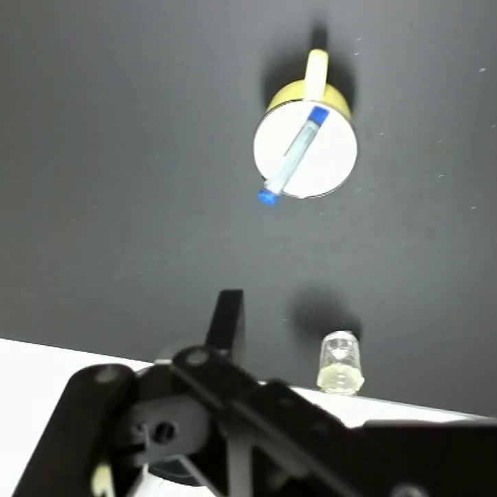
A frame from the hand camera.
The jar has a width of 2 in.
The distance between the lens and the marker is 18 in.
